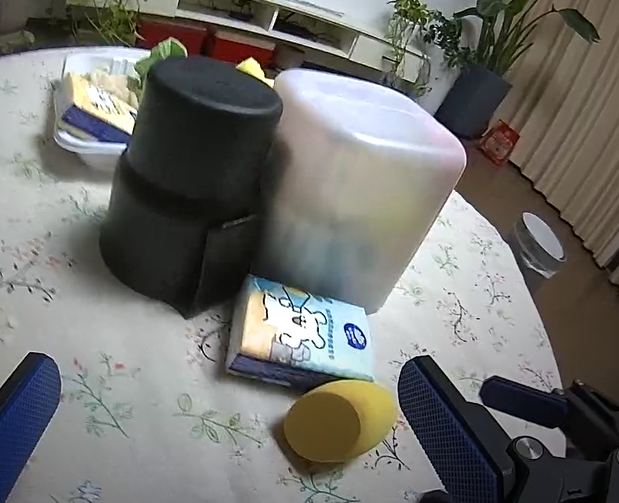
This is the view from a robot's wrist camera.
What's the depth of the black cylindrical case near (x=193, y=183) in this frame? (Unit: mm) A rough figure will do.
179
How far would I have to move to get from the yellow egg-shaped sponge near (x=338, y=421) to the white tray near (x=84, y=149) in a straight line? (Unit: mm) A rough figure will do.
221
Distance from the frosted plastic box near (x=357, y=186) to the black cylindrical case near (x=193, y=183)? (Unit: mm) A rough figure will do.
77
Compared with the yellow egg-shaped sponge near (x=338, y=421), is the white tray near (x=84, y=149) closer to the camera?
No
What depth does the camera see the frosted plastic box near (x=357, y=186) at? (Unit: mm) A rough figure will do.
195
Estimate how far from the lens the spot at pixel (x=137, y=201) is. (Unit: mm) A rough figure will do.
182
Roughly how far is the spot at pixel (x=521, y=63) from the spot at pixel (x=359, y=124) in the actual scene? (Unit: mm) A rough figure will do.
3173
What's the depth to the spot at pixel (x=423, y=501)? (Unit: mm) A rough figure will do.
186
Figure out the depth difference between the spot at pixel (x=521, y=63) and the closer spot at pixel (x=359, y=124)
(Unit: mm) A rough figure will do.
2389
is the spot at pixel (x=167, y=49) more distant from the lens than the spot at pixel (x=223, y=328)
Yes
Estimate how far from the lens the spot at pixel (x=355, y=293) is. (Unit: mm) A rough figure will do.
250
